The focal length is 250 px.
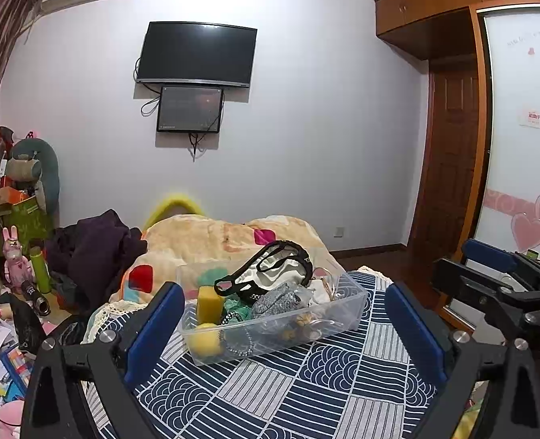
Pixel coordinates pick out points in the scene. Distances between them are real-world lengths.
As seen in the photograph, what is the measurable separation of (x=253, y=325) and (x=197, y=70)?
1497 mm

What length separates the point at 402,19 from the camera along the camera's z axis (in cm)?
124.7

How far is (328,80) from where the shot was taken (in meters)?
1.608

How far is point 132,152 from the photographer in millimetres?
1359

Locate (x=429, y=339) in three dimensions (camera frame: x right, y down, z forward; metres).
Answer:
(0.055, 0.043, 0.066)

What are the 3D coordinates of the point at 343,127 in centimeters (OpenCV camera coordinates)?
(56.7, -71.6, 176.7)

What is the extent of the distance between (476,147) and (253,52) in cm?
188.1

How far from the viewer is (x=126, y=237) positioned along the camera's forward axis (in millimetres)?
697

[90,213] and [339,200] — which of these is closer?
[90,213]

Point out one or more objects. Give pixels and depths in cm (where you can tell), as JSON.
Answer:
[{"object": "patterned cloth", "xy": [285, 397], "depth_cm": 23.8}, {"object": "rumpled beige blanket", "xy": [221, 236], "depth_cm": 85.7}, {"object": "yellow ball", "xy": [204, 339], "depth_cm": 26.3}, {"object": "yellow sponge", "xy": [210, 303], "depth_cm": 32.2}, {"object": "clear plastic bin", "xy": [273, 321]}, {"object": "black-strapped mask", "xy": [273, 268], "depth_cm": 39.7}]

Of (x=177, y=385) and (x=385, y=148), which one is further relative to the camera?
(x=385, y=148)

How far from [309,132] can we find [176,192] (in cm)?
102.3

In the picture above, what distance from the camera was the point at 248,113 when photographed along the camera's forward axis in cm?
152.3

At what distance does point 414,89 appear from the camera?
1876 millimetres

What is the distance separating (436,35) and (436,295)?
209.2cm

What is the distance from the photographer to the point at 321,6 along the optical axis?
138.1 centimetres

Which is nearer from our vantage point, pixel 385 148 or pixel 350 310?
pixel 350 310

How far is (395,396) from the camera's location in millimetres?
218
